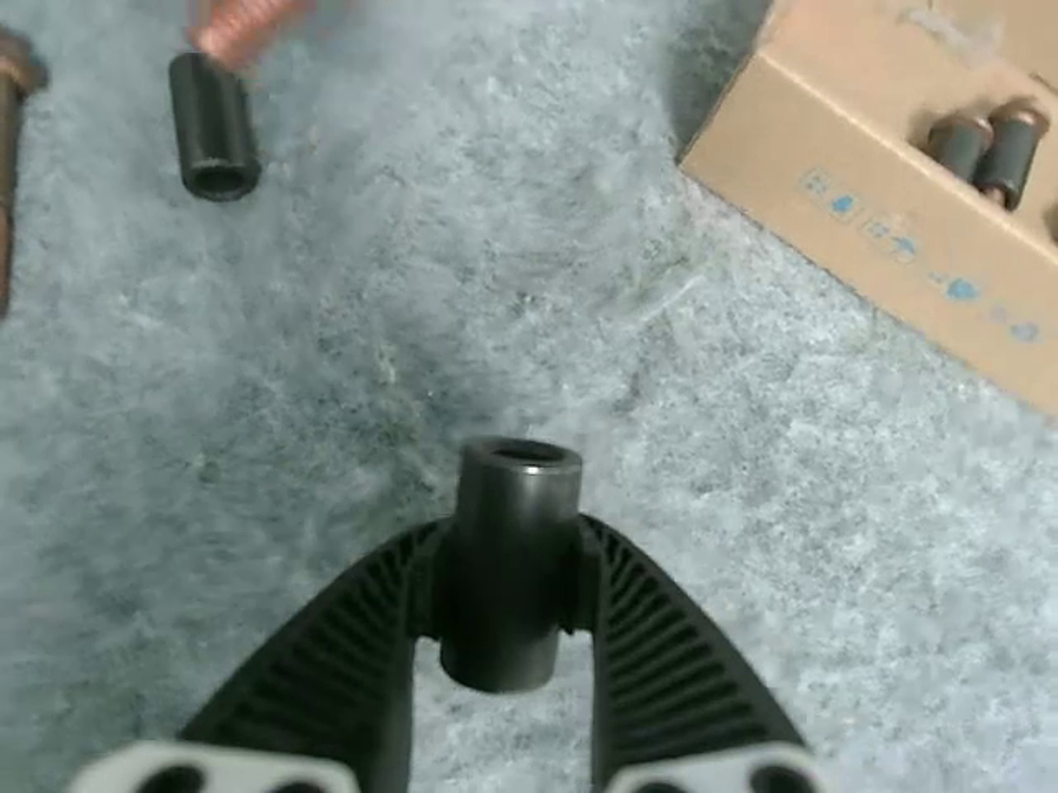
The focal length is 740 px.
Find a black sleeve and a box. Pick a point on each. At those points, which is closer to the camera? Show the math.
Black sleeve: pixel (516, 486), depth ~ 11.0 cm
Box: pixel (860, 205), depth ~ 21.3 cm
Compare the depths: 11.0 < 21.3
Answer: black sleeve
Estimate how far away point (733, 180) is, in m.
0.227
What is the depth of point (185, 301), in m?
0.183
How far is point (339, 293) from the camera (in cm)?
19.4
